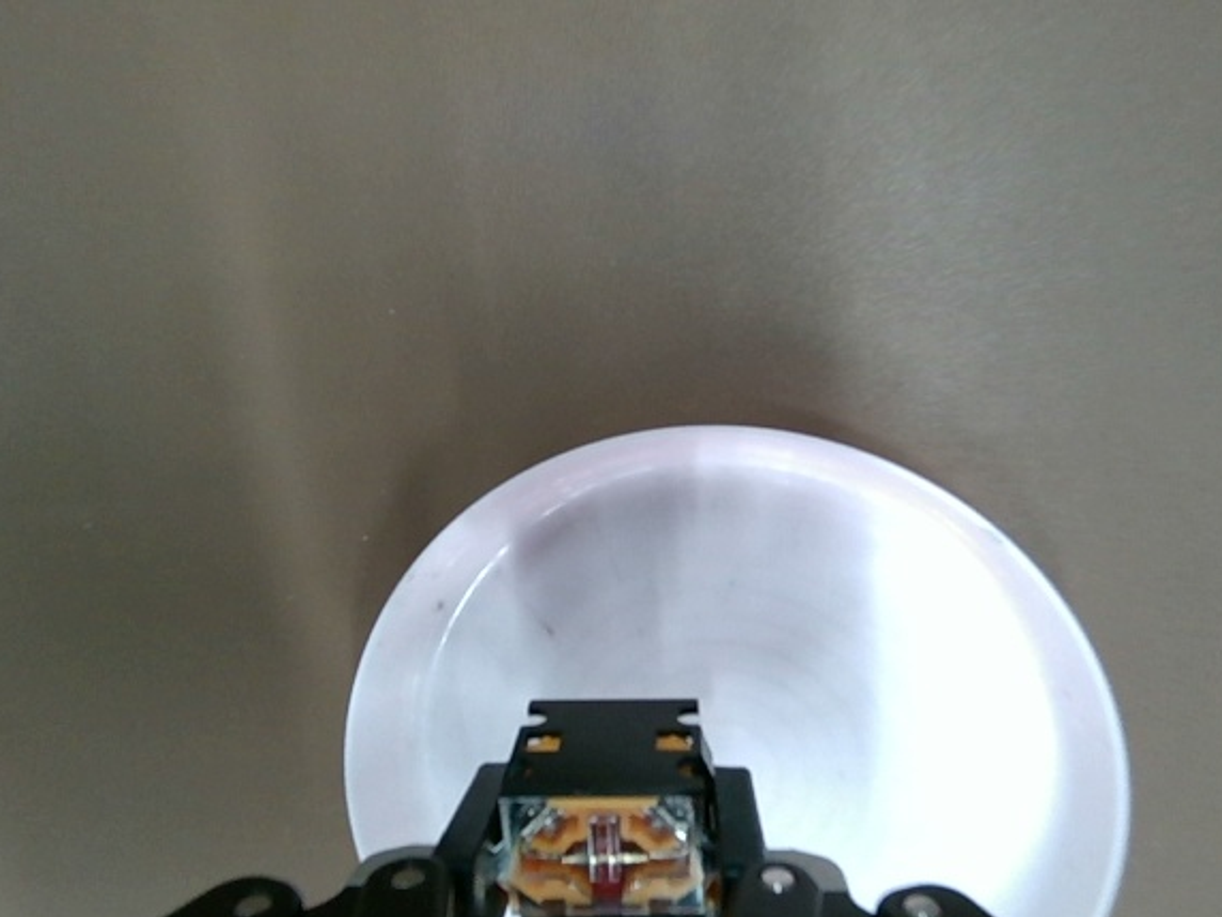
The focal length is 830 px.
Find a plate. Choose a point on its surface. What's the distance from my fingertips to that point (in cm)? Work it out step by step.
Where the fingertips would meet: at (619, 817), depth ~ 16.4 cm
Plate: at (879, 657), depth ~ 19.3 cm
Ahead = object depth - fingertip depth = 19.3 - 16.4 = 2.9 cm
Right of the fingertips ~ 5.9 cm
Down from the fingertips ~ -2.7 cm
Total distance = sqrt(ahead**2 + right**2 + down**2) = sqrt(2.9**2 + 5.9**2 + (-2.7)**2) = 7.1 cm
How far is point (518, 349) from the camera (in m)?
0.189
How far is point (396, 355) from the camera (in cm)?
19.2
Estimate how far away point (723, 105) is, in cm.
17.4
